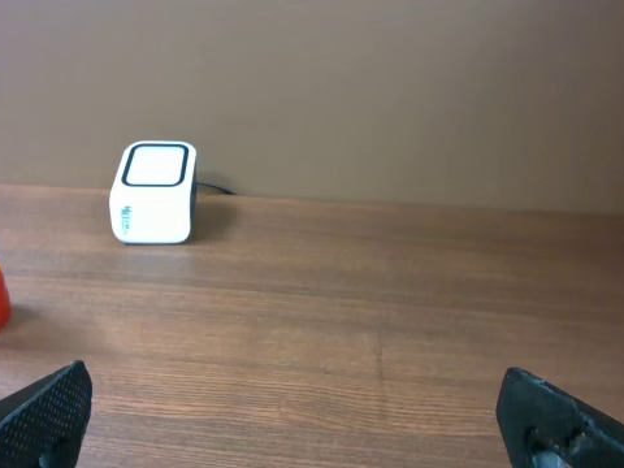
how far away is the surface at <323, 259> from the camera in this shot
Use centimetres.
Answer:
approximately 48.3 centimetres
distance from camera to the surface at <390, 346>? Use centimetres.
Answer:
approximately 36.3 centimetres
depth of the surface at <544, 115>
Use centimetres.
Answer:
approximately 58.0 centimetres
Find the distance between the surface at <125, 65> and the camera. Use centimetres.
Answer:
approximately 54.4 centimetres
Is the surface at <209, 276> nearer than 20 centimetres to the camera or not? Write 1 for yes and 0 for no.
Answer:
0
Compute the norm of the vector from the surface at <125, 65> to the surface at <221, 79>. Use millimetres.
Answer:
approximately 128 millimetres
